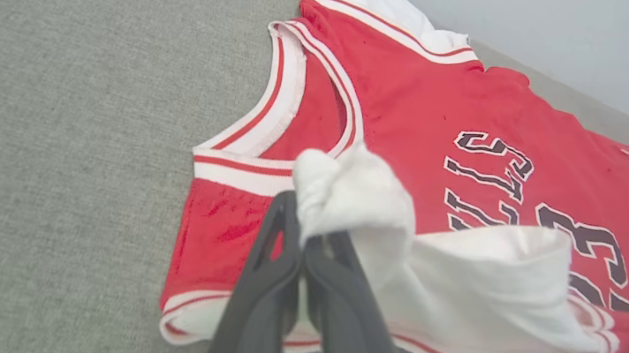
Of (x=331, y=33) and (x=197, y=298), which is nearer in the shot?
(x=197, y=298)

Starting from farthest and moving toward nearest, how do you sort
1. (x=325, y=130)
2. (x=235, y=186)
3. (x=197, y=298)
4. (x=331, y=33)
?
(x=331, y=33)
(x=325, y=130)
(x=235, y=186)
(x=197, y=298)

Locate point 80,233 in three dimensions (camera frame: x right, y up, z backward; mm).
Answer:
(-98, -24, -182)

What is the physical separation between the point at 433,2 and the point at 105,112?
1.818 feet

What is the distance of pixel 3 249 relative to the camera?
168 millimetres

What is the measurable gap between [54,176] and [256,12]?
0.199 metres

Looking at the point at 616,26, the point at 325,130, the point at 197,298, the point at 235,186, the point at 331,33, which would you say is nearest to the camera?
the point at 197,298

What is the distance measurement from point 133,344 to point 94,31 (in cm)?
18.1

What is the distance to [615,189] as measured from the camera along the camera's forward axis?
0.378m

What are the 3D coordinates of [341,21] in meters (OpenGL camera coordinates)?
(0.021, 0.125, -0.348)

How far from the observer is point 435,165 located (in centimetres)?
29.4

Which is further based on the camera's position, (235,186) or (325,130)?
(325,130)

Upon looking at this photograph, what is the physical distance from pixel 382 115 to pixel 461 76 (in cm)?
11.8

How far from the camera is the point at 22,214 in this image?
0.583 ft

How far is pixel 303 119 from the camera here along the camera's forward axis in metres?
0.267

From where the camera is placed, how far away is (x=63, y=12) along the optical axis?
25.1 centimetres

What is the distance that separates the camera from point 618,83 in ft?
2.389

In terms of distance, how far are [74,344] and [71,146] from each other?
0.295ft

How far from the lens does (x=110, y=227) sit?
0.189 meters

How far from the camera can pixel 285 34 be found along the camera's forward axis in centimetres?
31.9

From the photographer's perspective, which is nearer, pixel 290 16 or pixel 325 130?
pixel 325 130

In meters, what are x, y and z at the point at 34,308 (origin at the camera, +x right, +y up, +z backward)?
(-0.105, -0.049, -0.162)

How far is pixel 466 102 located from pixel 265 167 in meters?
0.205
